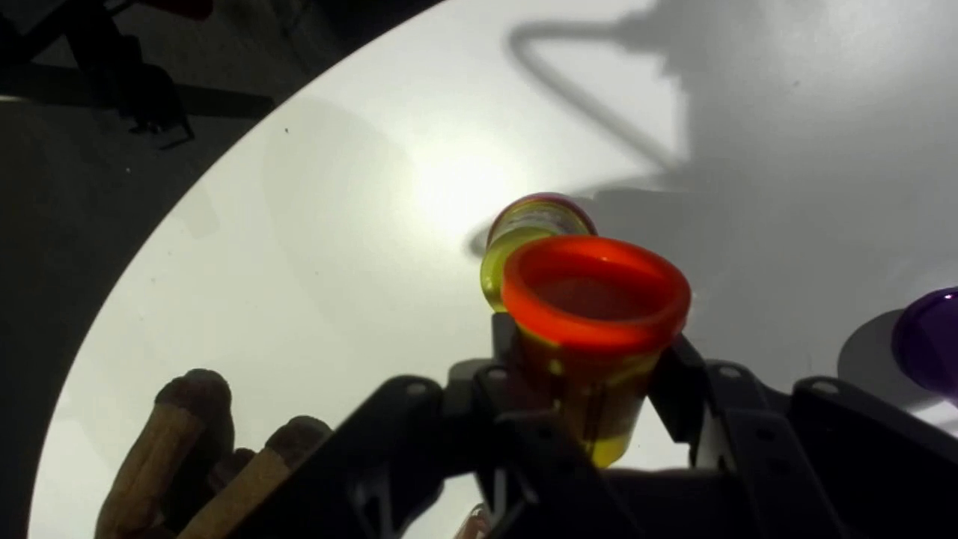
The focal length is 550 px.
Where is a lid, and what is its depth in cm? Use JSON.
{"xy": [596, 294], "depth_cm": 16.6}
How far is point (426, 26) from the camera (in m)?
0.241
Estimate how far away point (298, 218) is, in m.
0.274
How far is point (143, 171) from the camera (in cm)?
117.0
